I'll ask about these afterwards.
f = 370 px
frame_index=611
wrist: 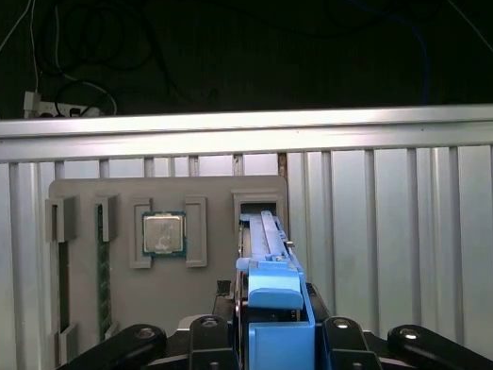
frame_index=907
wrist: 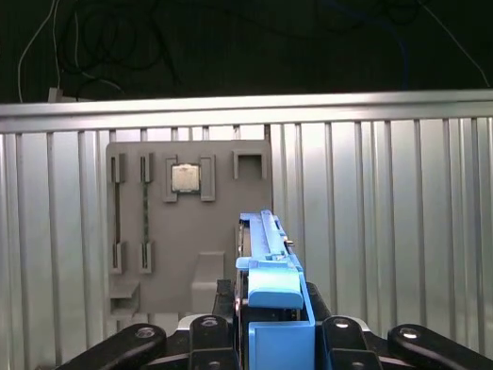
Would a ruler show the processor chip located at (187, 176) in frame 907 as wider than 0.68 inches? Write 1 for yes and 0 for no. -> 1
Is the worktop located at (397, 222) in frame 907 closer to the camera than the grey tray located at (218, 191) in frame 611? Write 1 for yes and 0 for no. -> 0
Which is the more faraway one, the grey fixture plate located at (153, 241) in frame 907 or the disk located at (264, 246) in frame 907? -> the grey fixture plate
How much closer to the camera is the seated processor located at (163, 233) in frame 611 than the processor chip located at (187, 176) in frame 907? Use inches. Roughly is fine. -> 6 inches
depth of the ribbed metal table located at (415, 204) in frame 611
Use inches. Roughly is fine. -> 14 inches
